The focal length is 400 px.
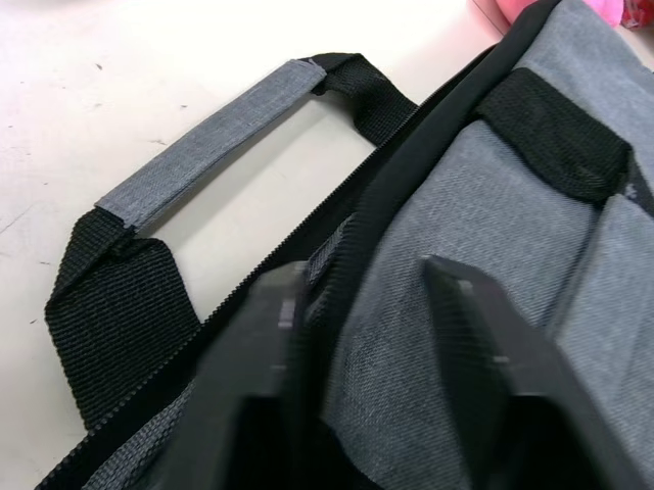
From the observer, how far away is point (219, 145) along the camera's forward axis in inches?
5.47

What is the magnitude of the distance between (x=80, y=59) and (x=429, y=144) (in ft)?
0.395

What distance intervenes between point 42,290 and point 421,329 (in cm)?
9.9

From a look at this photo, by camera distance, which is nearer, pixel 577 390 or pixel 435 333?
pixel 577 390

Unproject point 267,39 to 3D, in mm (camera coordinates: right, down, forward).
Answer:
(-26, -88, 173)

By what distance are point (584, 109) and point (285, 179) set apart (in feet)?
0.352

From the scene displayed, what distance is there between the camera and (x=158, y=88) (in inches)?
5.62

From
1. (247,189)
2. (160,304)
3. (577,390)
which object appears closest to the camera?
(577,390)

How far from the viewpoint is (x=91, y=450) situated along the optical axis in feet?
0.290

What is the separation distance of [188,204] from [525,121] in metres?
0.112

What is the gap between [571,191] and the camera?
13.0cm

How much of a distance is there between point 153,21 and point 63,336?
0.121m

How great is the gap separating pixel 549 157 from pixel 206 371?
12.2cm

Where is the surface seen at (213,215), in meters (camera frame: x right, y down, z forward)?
(-0.038, -0.009, 0.132)

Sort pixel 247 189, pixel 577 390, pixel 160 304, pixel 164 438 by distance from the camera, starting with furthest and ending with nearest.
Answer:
pixel 247 189, pixel 160 304, pixel 164 438, pixel 577 390

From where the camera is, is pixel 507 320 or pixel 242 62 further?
pixel 242 62

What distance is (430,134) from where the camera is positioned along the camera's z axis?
12.1cm

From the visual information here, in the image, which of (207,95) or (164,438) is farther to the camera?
(207,95)

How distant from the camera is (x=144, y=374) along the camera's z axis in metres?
0.105

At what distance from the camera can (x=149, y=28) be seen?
151 millimetres

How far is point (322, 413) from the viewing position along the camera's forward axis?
85 mm

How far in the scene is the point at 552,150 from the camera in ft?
0.426

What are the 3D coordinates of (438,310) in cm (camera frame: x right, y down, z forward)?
(2.5, 1.5, 9.0)
